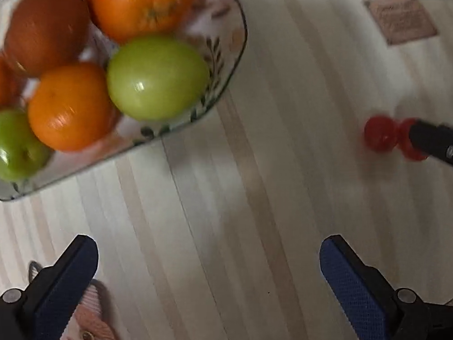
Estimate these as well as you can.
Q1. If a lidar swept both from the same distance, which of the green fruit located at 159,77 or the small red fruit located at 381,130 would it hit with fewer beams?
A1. the small red fruit

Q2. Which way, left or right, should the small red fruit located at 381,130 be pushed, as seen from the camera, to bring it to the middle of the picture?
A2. left

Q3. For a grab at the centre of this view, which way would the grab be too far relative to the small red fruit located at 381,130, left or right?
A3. left

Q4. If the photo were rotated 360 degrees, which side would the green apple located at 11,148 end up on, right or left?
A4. left

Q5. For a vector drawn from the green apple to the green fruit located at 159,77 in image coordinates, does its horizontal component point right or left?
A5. right

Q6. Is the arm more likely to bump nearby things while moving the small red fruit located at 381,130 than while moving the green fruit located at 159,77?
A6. no

